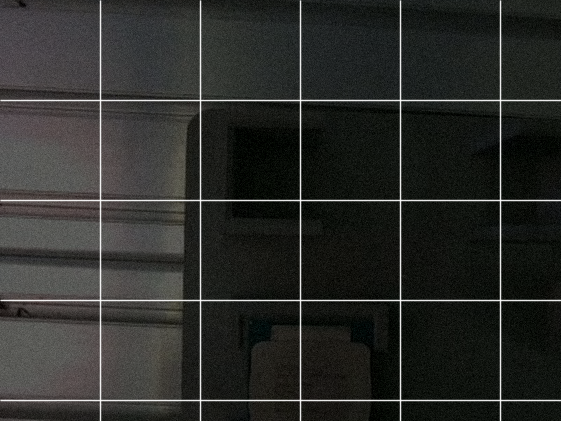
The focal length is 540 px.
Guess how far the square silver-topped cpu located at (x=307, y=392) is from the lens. Close to 18.6 centimetres.
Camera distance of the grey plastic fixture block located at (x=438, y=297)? The camera is 20.5 centimetres from the grey plastic fixture block located at (x=438, y=297).
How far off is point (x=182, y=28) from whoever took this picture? 21.2 centimetres from the camera.
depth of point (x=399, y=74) Point (x=399, y=74) sits about 21.4 centimetres away.
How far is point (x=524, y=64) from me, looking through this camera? That's 21.6 centimetres.
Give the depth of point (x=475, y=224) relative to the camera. Roughly 20.6 centimetres.
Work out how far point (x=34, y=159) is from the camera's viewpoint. Maybe 20.7 centimetres.
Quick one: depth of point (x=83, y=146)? I'd say 20.8 centimetres.
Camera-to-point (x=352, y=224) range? Looks like 20.4 centimetres.
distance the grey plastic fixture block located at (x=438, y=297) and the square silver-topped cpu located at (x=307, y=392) About 6.2 centimetres.
